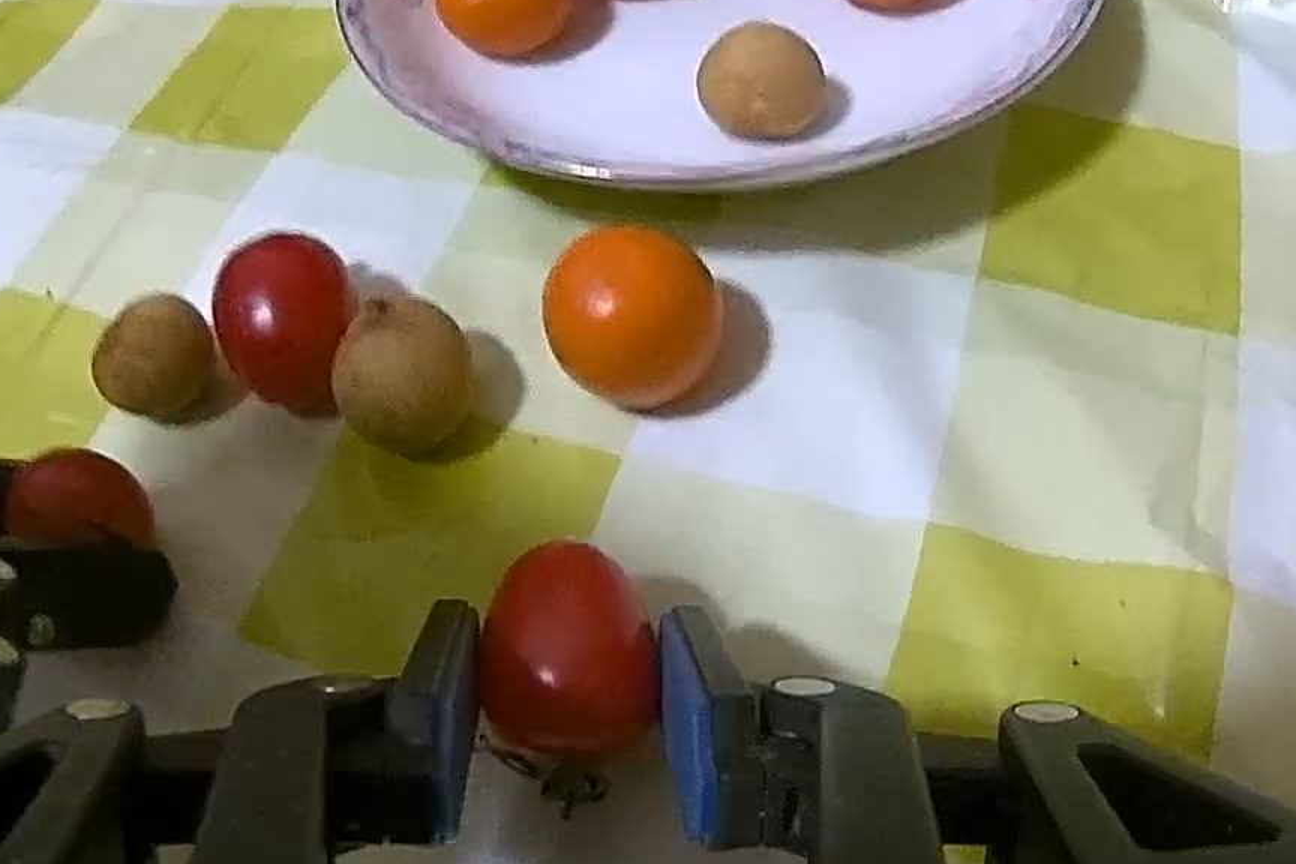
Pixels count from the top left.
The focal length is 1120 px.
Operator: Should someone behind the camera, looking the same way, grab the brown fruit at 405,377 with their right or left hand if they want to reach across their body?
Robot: Right
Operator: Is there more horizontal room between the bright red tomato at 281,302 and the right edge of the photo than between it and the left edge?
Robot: Yes
